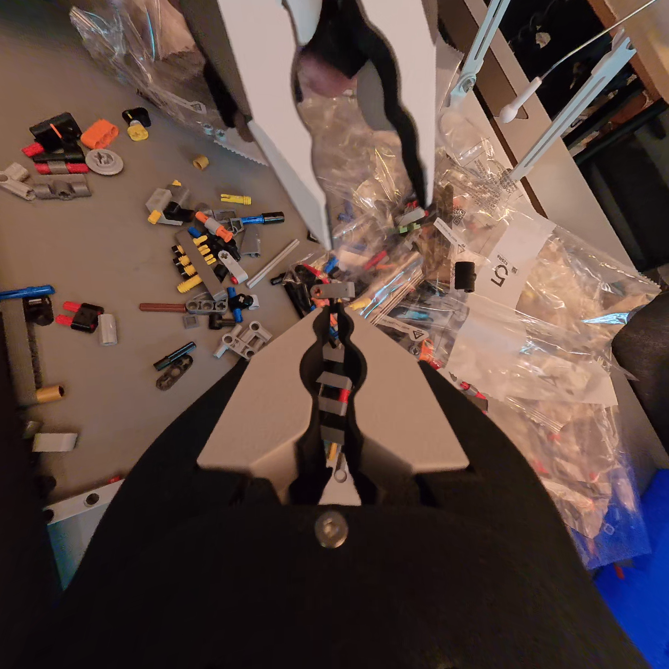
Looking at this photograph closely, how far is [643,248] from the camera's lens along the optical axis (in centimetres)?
89.8

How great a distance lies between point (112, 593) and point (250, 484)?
0.024 metres

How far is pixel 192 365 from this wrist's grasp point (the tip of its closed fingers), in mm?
93

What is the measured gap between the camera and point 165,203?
17.5cm

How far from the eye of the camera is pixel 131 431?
5.85 inches

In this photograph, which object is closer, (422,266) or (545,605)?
(545,605)

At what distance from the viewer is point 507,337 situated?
0.192m

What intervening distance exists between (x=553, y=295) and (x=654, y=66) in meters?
0.148

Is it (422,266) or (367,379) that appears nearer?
(367,379)

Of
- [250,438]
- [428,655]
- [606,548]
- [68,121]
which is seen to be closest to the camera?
[428,655]

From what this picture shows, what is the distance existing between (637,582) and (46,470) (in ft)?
1.300

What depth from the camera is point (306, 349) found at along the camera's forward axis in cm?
9.9

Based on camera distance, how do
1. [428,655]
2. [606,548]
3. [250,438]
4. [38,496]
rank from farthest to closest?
1. [606,548]
2. [38,496]
3. [250,438]
4. [428,655]

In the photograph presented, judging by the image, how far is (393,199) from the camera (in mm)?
240

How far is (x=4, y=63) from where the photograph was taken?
0.568 feet

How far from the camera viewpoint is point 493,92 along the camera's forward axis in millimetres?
410

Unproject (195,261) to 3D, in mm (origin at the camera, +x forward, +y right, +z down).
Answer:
(173, -85, -45)

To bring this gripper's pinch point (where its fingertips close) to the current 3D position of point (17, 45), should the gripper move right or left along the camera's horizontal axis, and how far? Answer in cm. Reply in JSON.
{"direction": "left", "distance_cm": 20.2}

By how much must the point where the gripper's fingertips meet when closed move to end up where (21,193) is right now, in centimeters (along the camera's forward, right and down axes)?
(0.1, -17.2, -6.3)

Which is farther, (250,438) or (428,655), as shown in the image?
(250,438)

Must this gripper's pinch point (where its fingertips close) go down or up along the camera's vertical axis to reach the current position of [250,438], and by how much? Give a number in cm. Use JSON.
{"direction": "down", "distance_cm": 4.0}

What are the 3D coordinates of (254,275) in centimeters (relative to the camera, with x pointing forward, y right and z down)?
(19.8, -5.7, -4.1)

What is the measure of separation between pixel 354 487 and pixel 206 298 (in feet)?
0.508

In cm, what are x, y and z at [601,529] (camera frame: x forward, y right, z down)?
(20.9, 19.9, 14.5)

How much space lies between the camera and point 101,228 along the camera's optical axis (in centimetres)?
16.9

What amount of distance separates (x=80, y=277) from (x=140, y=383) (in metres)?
0.069

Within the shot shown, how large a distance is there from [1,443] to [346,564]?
0.525 ft
